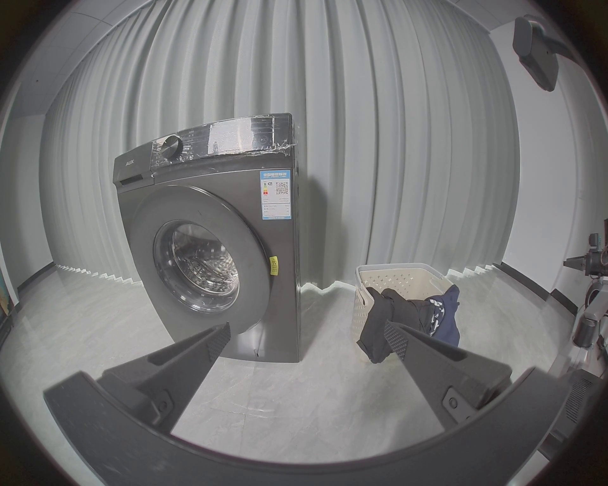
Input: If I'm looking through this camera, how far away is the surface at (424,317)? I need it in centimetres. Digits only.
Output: 42.3
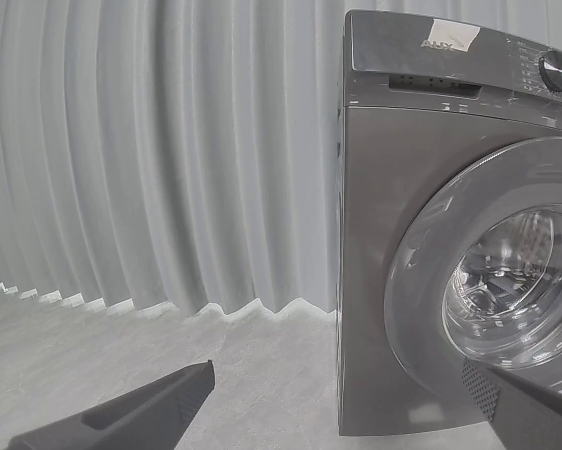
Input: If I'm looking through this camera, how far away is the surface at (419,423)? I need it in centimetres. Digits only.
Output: 46.8
